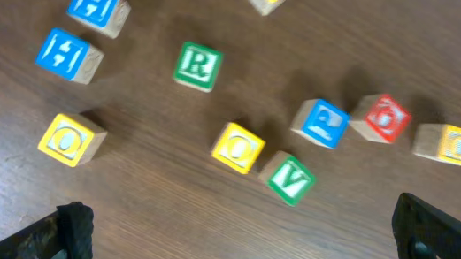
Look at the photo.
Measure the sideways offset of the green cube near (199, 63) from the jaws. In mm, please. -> The lateral shift required before the jaws line up with the green cube near (199, 63) is 26 millimeters to the left.
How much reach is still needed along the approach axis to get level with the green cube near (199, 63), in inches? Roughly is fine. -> Only counting the approach direction, the green cube near (199, 63) is forward of the fingertip plane by 6 inches.
